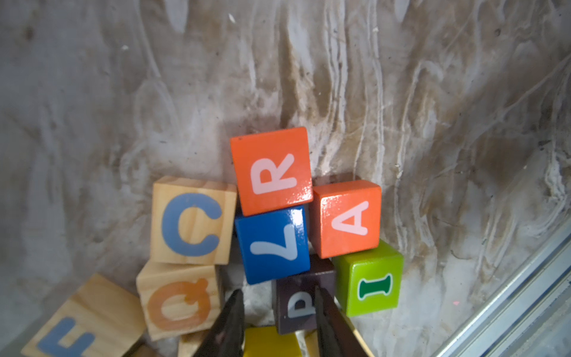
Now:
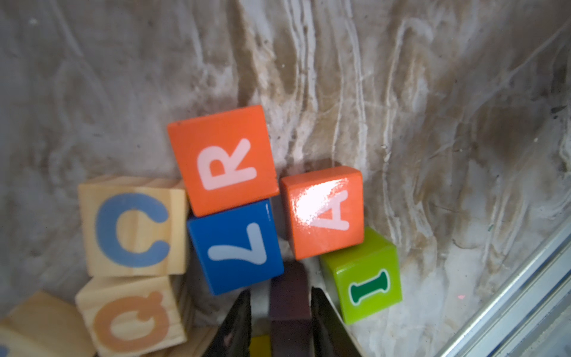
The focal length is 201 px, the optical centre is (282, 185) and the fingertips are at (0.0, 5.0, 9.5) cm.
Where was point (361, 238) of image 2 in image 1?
[376, 242]
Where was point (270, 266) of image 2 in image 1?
[299, 262]
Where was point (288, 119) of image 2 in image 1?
[319, 138]
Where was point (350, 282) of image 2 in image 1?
[361, 277]
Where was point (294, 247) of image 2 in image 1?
[319, 247]
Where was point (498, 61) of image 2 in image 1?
[495, 99]
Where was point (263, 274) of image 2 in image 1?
[292, 269]
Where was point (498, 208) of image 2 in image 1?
[491, 224]
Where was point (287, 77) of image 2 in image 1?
[322, 103]
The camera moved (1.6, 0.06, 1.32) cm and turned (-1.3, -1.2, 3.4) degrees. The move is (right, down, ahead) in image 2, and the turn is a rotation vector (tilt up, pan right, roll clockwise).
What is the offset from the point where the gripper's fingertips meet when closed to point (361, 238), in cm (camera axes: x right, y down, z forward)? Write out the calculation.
In image 1: (376, 242)
Lens distortion: small
With the camera's turn undone = (376, 242) rotated by (1.3, 1.2, -3.4) degrees = (384, 232)
Parallax in x = 384 - 361 = 23 px
Pixels from centre = 384 - 282 = 102 px
Depth = (focal length × move right - pixels from centre × move ahead) / parallax = (201 × 1.6 - 102 × 1.32) / 23 = (321.6 - 134.64) / 23 = 186.96 / 23 = 8.1 cm
Right of the camera = (x - centre x) × depth / focal length = (361 - 282) × 8.1 / 201 = 3.2 cm
Down from the camera = (y - centre y) × depth / focal length = (238 - 185) × 8.1 / 201 = 2.1 cm
Offset = (right, down, depth) - fingertips = (3.2, 2.1, 8.1) - (0.0, 5.0, 9.5) = (3.2, -2.9, -1.4) cm
Between the fingers? no
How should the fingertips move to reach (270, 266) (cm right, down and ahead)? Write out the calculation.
In image 1: (299, 262)
Lens distortion: small
With the camera's turn undone = (299, 262) rotated by (1.3, 1.2, -3.4) degrees = (307, 256)
Parallax in x = 307 - 270 = 37 px
Pixels from centre = 307 - 282 = 25 px
Depth = (focal length × move right - pixels from centre × move ahead) / parallax = (201 × 1.6 - 25 × 1.32) / 37 = (321.6 - 33) / 37 = 288.6 / 37 = 7.8 cm
Right of the camera ≈ -0.5 cm
Down from the camera ≈ 3.0 cm
Offset = (right, down, depth) - fingertips = (-0.5, 3.0, 7.8) - (0.0, 5.0, 9.5) = (-0.5, -2.0, -1.7) cm
Between the fingers? no
